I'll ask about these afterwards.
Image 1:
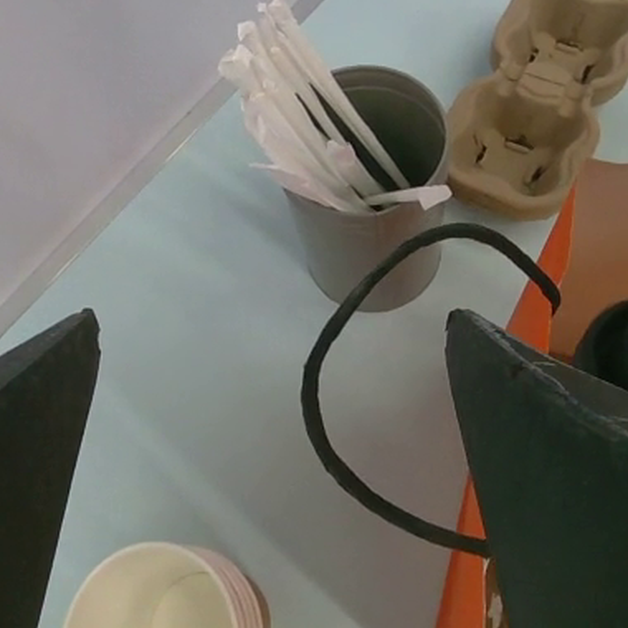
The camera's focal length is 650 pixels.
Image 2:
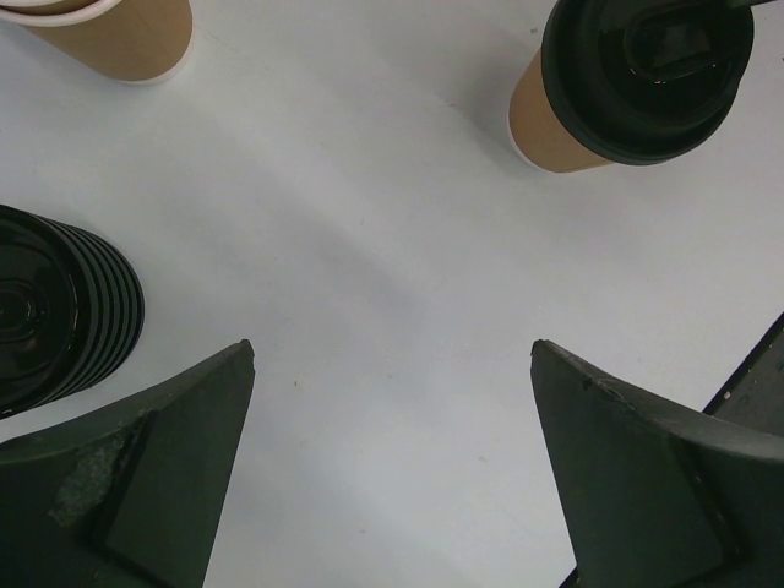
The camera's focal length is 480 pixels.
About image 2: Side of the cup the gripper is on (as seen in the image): left
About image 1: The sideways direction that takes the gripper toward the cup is left.
